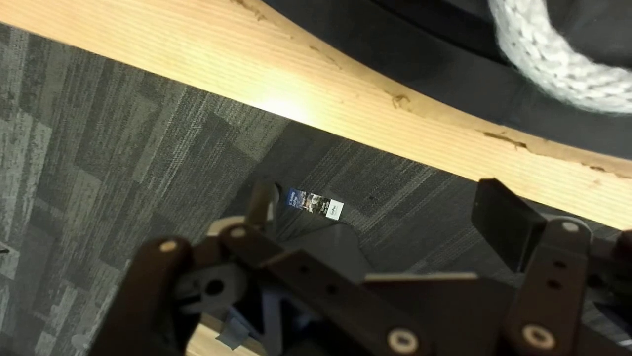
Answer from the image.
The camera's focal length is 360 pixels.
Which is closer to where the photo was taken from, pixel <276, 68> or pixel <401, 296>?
pixel <401, 296>
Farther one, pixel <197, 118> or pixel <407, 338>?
pixel <197, 118>
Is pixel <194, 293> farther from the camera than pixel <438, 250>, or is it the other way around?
pixel <438, 250>
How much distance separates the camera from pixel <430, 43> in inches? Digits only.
6.4
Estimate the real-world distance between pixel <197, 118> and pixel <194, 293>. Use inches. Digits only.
44.7
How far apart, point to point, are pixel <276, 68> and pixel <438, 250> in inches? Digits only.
42.3
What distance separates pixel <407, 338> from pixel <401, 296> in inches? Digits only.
0.8
